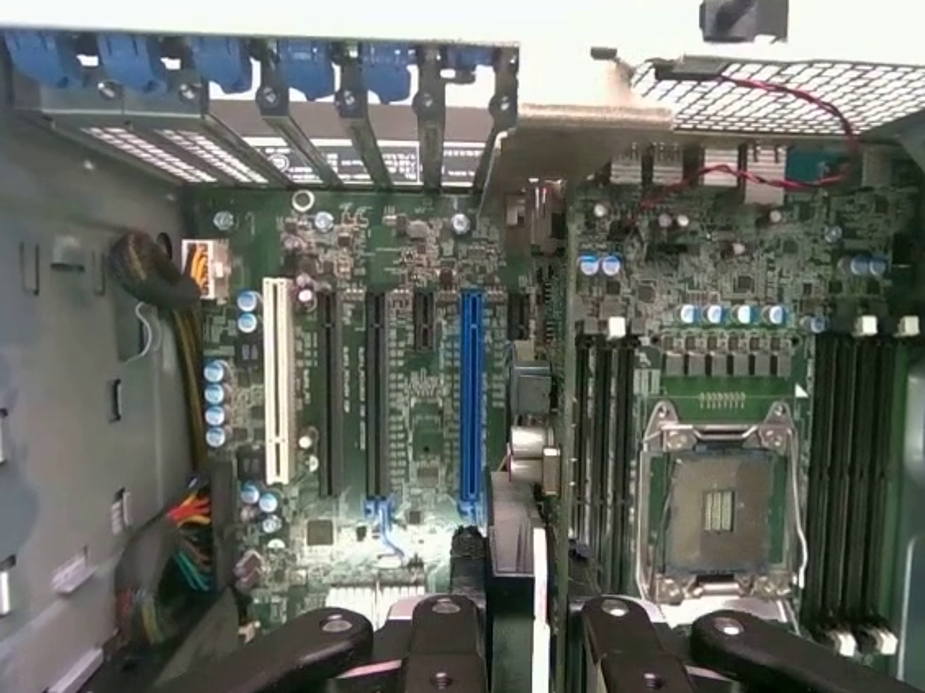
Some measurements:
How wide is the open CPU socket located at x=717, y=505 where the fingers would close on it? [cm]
Approximately 7.7 cm.
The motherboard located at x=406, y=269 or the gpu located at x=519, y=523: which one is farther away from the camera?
It's the motherboard.
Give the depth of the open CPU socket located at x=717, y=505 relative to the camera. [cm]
The camera is 29.9 cm from the open CPU socket located at x=717, y=505.
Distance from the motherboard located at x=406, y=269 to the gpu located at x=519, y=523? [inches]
My estimate is 6.6 in.
